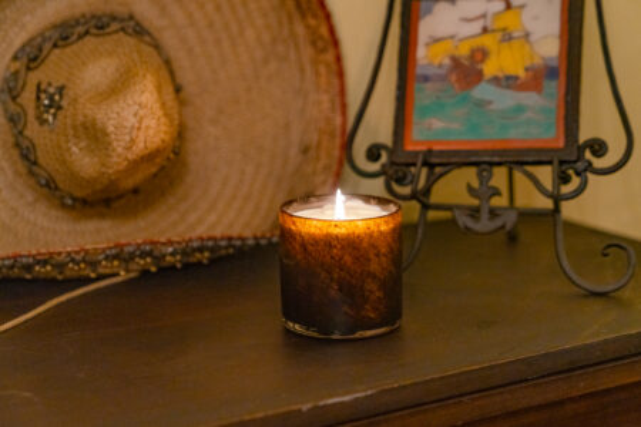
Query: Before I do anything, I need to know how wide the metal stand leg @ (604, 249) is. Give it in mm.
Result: 53 millimetres
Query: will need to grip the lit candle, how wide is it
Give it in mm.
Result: 85 millimetres
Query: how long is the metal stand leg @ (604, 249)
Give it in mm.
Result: 112 millimetres
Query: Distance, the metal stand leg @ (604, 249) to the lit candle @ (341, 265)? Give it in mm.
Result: 256 millimetres
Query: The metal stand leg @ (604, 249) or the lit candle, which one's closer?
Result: the lit candle
